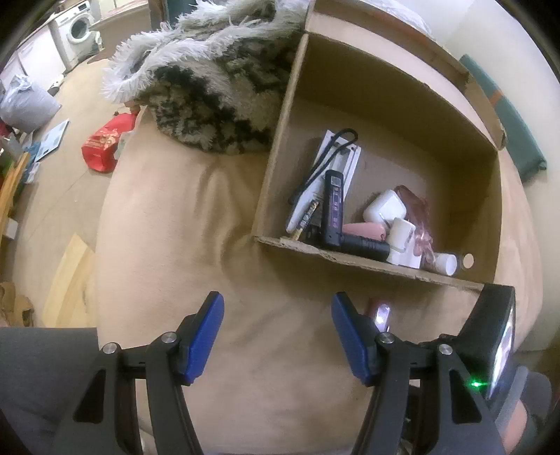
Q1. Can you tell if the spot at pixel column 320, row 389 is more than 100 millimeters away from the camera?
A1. Yes

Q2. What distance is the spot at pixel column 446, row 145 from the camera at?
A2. Around 208 millimeters

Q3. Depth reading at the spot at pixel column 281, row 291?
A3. Around 198 millimeters

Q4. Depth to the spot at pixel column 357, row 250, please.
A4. Around 195 millimeters

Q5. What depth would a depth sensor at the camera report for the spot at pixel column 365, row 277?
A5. Around 217 millimeters

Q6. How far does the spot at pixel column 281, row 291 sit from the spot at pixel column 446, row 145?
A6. Around 289 millimeters

